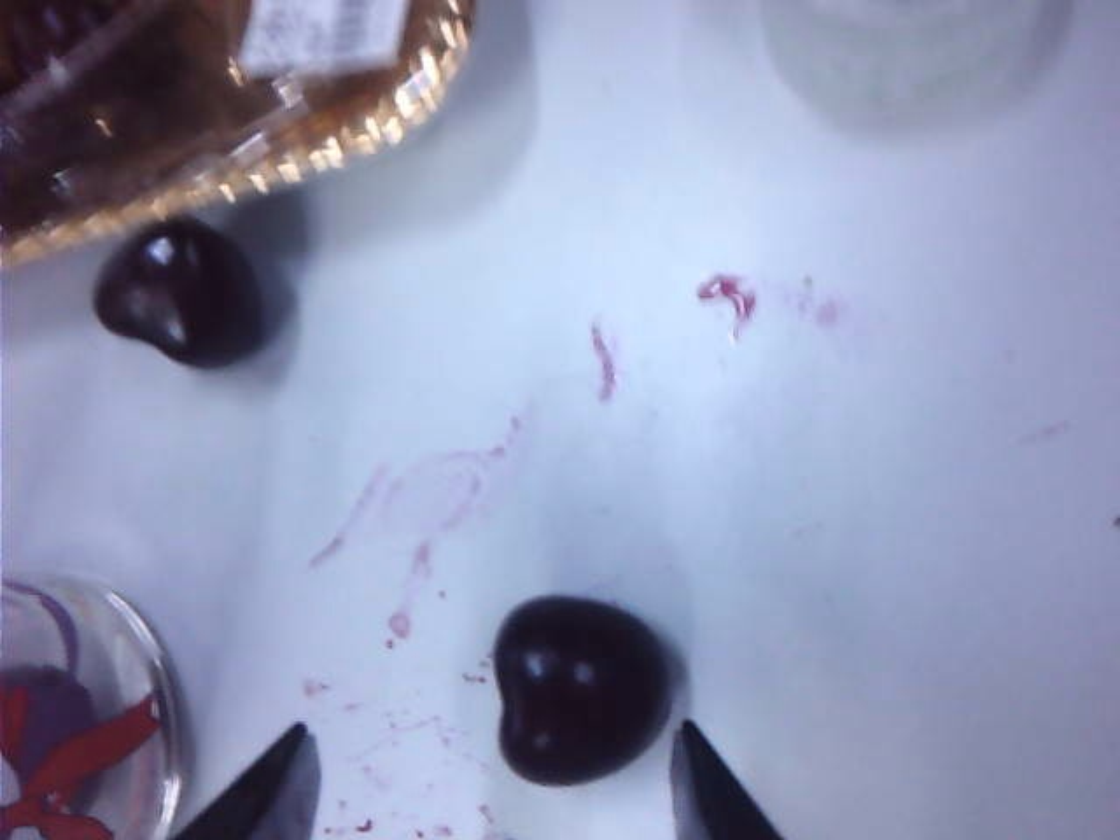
What's the minimum gripper opening that fits around the cherry, in mm? A rough figure will do. Spell it out. -> twenty-seven millimetres
